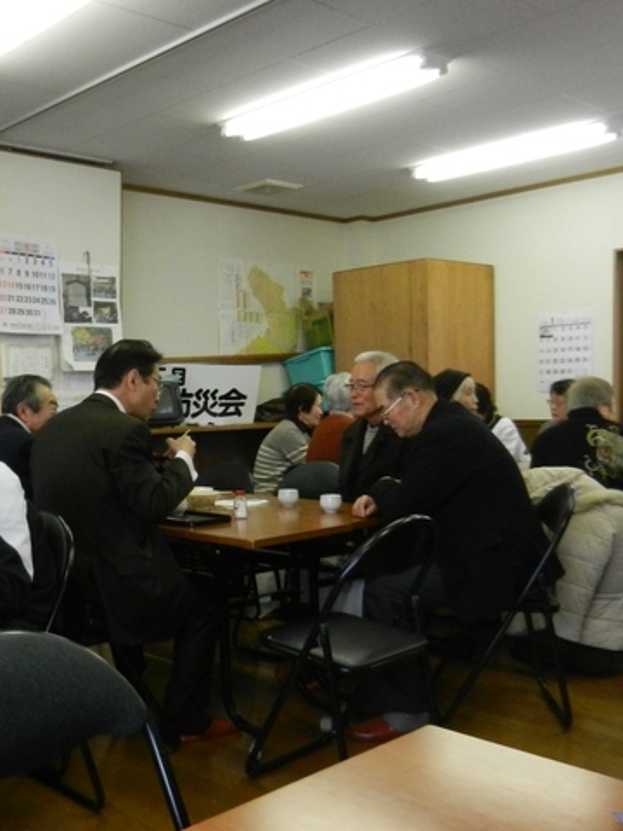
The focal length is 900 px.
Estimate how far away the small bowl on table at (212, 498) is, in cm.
332.4
